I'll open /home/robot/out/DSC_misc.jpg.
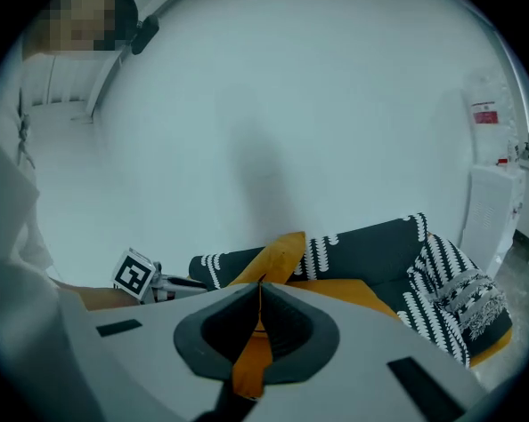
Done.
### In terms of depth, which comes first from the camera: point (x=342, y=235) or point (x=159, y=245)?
point (x=342, y=235)

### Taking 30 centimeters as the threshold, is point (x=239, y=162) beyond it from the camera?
Yes

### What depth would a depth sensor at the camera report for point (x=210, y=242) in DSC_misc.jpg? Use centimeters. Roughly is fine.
87

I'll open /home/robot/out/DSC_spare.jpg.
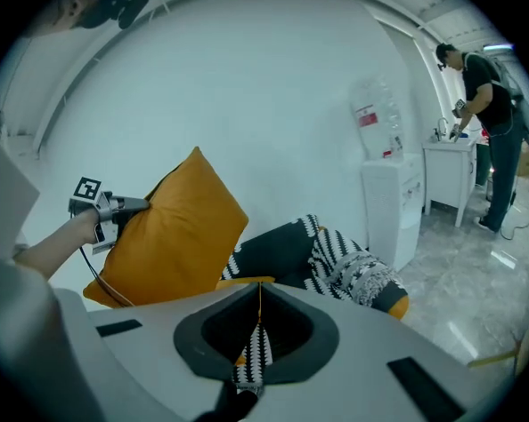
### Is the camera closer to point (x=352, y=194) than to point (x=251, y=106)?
No

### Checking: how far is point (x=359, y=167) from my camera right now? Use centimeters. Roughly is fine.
82

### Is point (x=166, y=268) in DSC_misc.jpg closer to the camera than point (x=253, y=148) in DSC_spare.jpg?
No

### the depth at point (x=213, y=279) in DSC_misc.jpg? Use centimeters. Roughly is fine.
87

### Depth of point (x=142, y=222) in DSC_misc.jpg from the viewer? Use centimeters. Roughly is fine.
106

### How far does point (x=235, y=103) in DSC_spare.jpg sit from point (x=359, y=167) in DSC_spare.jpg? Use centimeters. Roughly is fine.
90

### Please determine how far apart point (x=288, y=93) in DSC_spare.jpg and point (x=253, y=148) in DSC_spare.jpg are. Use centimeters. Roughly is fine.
40

